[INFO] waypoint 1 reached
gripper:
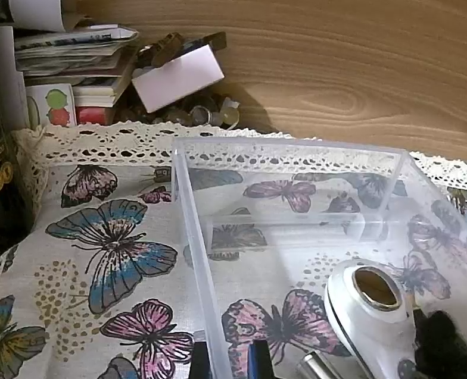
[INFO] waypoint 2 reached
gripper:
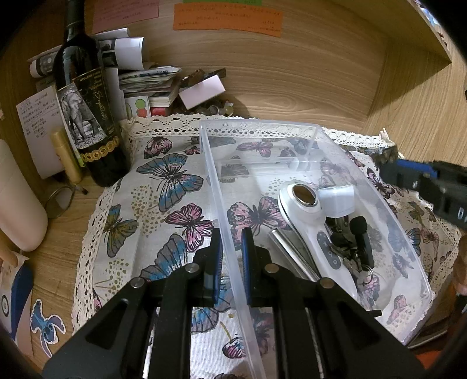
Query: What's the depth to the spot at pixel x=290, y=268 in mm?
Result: 149
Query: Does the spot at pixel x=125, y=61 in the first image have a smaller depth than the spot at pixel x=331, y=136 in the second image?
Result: yes
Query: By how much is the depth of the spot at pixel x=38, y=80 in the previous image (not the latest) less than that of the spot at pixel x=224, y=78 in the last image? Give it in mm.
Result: 72
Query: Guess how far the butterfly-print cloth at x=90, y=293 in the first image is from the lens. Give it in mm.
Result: 197
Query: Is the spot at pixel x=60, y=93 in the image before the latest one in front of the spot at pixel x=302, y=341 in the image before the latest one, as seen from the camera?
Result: no
